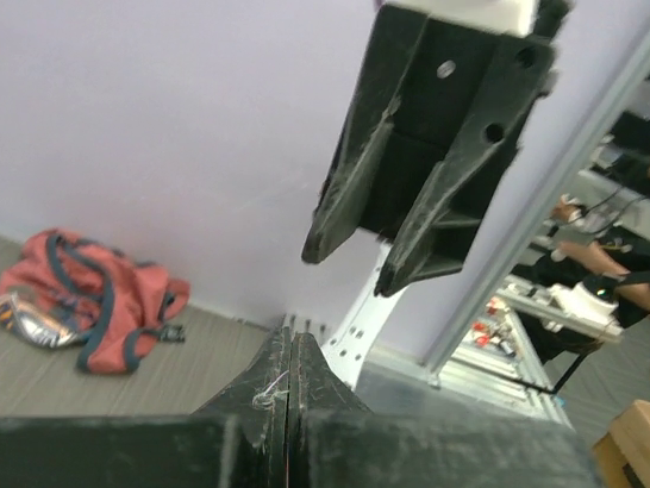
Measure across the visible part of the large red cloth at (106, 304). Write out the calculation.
Real size ≈ 25.8 cm
Edge pixels: (25, 243), (156, 342)
Size in pixels = √((156 − 25)² + (342 − 243)²) = 164 px
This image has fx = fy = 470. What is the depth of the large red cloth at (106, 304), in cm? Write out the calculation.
Distance from the camera = focal length × real size ÷ size in pixels = 470 × 25.8 ÷ 164 = 73.9 cm
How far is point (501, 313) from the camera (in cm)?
117.6
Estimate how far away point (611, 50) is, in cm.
60.8
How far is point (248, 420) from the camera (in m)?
0.075
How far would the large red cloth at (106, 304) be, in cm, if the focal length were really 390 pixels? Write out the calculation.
Distance from the camera = focal length × real size ÷ size in pixels = 390 × 25.8 ÷ 164 = 61.4 cm
